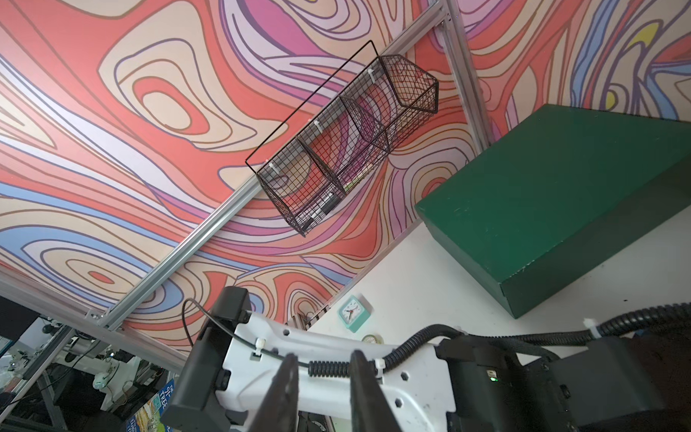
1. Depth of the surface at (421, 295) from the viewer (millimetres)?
Somewhere near 595 mm.
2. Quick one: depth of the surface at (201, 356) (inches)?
7.3 in.
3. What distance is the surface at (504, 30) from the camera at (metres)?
The surface at (504, 30) sits about 0.550 m away.
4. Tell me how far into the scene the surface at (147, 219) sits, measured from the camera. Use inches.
The camera is 20.3 in from the surface at (147, 219).
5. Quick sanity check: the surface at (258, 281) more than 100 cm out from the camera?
no
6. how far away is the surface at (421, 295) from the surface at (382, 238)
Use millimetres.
They're about 243 mm apart.
